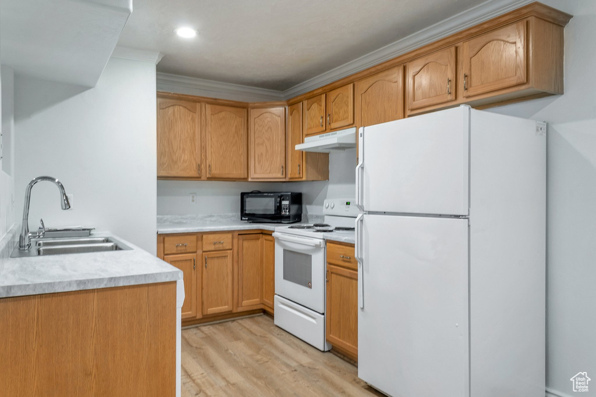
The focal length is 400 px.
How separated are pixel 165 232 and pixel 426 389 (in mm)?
2328

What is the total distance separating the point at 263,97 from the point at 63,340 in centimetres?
371

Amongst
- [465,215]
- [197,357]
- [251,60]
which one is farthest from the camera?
[251,60]

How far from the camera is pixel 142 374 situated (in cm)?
136

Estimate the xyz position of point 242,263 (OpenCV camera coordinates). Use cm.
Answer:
(-52, 61, 377)

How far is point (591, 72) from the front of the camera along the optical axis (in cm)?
205

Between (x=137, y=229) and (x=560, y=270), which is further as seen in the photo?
(x=137, y=229)

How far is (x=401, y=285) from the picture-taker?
2174 millimetres

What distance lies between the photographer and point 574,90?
6.93ft

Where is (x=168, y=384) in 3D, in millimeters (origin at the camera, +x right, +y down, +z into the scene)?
(-456, 656, 1400)

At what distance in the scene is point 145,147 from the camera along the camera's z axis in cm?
328

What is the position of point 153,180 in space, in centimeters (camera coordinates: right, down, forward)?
(-120, -15, 331)

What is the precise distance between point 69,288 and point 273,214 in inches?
107

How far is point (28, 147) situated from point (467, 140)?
2.90 meters

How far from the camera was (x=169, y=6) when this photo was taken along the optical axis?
2.49m

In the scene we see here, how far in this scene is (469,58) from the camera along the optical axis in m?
2.30

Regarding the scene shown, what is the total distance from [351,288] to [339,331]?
0.36 meters

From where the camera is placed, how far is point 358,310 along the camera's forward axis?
246cm

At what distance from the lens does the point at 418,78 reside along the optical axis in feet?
8.57

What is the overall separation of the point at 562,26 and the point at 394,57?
1.08 metres

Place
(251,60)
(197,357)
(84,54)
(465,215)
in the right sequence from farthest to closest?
1. (251,60)
2. (197,357)
3. (84,54)
4. (465,215)
